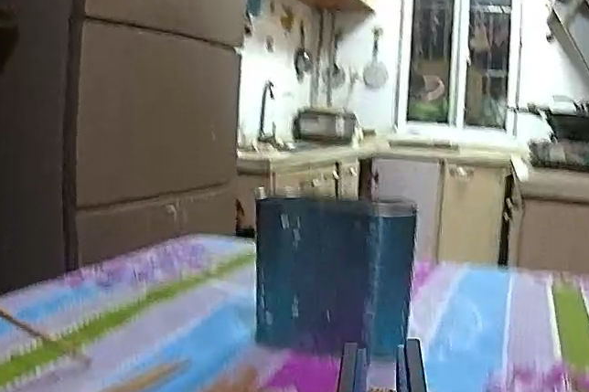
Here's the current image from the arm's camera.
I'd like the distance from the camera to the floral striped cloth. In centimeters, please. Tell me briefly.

From the viewpoint of this photo, the floral striped cloth is 45.4 cm away.

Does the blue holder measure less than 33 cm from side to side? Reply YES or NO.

YES

